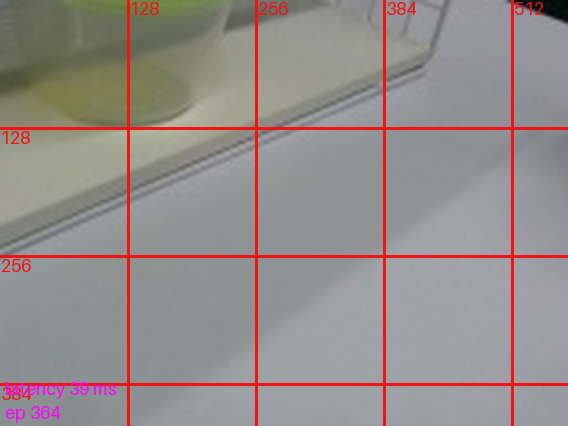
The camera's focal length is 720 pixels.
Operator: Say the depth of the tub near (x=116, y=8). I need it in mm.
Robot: 251 mm
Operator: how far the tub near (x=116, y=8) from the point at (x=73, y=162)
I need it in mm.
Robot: 60 mm
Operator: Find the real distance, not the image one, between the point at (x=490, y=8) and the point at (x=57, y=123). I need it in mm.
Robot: 404 mm
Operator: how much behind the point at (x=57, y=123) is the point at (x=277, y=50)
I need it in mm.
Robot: 107 mm
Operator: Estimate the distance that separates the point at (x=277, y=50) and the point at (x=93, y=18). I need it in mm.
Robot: 155 mm
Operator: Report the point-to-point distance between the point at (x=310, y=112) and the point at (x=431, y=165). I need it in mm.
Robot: 65 mm
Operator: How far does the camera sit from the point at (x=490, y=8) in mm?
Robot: 581 mm
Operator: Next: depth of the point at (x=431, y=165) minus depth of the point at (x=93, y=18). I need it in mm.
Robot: 95 mm
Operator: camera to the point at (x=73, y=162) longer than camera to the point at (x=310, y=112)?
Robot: No
